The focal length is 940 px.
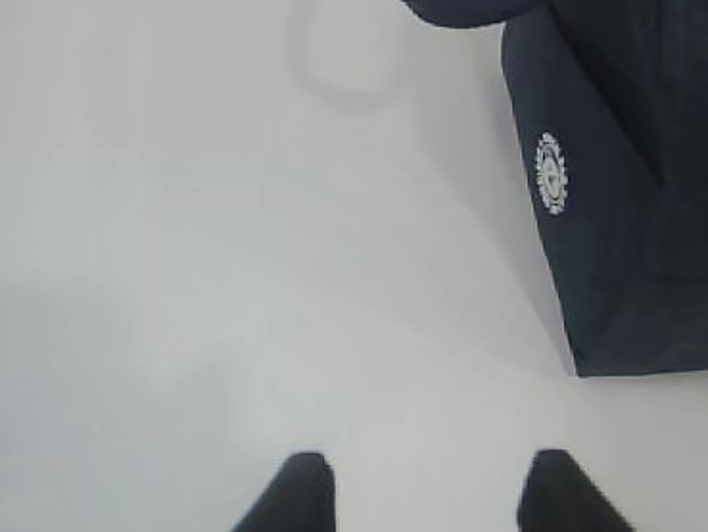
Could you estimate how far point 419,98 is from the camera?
51.5cm

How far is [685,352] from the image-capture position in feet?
1.200

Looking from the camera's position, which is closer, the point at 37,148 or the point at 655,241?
the point at 655,241

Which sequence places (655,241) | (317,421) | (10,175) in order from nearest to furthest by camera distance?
(655,241), (317,421), (10,175)

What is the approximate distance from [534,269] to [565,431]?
0.274 feet

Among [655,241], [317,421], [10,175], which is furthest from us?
[10,175]

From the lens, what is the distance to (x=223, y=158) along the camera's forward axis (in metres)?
0.506

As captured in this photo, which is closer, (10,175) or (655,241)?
(655,241)

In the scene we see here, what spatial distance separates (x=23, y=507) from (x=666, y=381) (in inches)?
10.88

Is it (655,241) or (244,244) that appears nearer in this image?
(655,241)

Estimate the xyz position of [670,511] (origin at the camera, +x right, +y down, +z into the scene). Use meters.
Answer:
(0.125, 0.097, 0.368)

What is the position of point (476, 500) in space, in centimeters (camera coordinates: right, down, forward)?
(5.0, 9.5, 38.1)

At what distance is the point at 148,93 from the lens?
54.1 centimetres

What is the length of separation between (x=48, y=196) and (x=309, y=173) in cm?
13.6

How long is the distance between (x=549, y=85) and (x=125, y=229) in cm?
22.9

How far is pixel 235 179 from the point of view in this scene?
49.6 centimetres

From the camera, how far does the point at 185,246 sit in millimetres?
474

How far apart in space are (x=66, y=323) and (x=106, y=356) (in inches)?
1.15

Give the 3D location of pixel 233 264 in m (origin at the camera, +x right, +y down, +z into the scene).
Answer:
(-0.059, -0.001, 0.465)

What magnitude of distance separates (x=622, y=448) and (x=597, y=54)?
0.535 feet

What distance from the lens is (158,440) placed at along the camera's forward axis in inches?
16.32

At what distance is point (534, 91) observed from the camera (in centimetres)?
39.5

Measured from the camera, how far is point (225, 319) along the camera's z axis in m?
0.446
